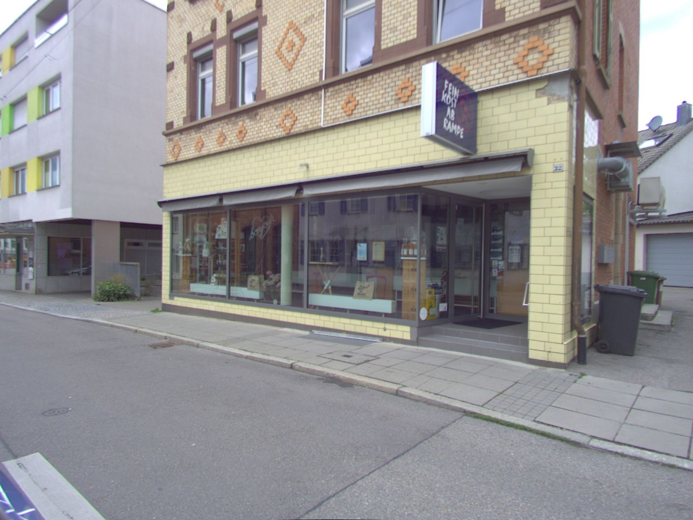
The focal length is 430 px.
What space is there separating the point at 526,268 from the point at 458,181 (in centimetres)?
271

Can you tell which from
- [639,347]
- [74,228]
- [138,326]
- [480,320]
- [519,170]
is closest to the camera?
[519,170]

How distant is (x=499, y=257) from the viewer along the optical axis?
8.43 meters

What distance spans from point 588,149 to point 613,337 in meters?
2.87

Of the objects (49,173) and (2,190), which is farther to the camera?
(2,190)

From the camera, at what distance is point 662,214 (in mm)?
12796

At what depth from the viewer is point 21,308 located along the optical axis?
14366mm

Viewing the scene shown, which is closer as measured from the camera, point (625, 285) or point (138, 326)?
point (625, 285)

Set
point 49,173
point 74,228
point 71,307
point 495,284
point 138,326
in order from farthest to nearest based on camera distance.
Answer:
1. point 74,228
2. point 49,173
3. point 71,307
4. point 138,326
5. point 495,284

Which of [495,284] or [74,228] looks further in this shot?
[74,228]

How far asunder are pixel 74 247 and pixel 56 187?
167 inches

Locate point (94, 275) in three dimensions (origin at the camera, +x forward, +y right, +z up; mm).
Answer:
(20841, -12351, -753)

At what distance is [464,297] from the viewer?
9.41 meters

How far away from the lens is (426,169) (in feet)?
22.4

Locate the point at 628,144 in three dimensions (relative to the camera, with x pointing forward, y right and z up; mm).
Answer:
(8689, 5566, 2216)

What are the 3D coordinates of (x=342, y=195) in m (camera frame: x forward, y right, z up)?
(8.06, -0.08, 1.17)

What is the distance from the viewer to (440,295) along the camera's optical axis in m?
7.47

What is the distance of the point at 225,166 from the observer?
10.3 meters

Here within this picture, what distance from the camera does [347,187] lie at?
770 centimetres

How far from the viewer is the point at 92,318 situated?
10.8 metres

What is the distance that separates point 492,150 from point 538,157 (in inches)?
25.7

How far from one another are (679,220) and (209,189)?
20902 millimetres

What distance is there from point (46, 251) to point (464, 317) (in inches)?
756
